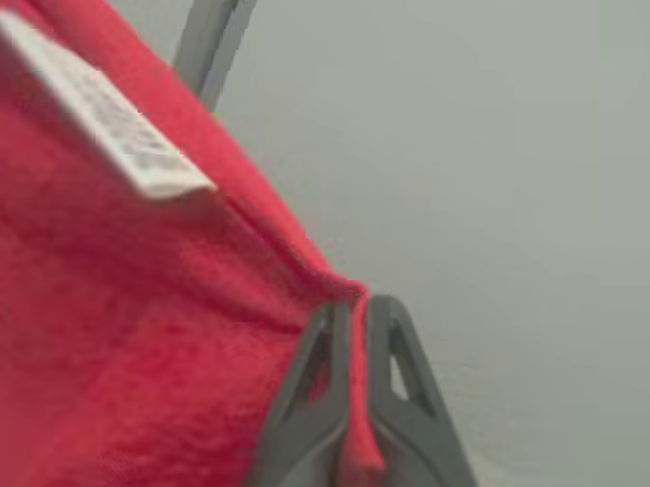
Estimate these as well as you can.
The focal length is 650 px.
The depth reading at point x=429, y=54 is 55.9 cm.
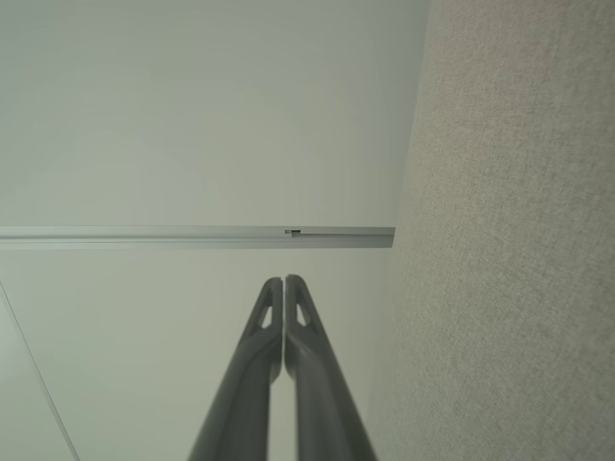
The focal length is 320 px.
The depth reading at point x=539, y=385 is 16.5 cm.
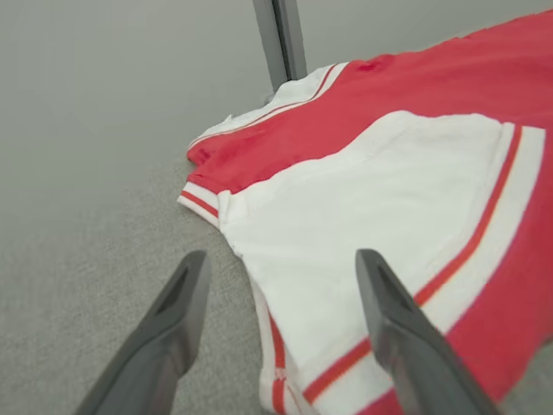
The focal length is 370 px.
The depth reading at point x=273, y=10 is 56.0 cm.
